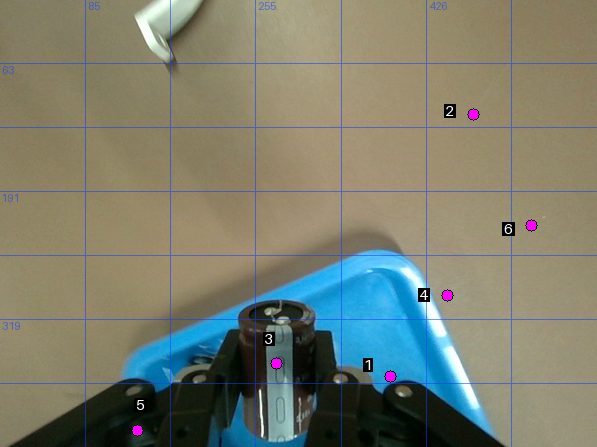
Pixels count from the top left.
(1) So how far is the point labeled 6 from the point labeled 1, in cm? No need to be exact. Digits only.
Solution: 17
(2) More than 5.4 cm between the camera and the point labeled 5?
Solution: Yep
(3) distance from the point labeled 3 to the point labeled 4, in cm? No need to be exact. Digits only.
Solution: 21
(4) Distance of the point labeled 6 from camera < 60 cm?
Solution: Yep
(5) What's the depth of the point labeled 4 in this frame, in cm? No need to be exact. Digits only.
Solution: 30
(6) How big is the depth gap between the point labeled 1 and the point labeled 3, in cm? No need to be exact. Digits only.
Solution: 18
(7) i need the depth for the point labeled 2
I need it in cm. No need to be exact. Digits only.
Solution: 28
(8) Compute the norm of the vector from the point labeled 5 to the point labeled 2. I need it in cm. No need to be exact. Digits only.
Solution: 29
